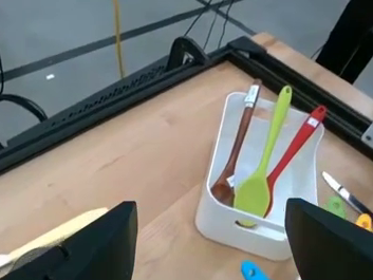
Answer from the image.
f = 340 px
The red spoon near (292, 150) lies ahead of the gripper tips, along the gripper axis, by 322 mm.
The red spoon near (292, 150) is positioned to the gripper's right.
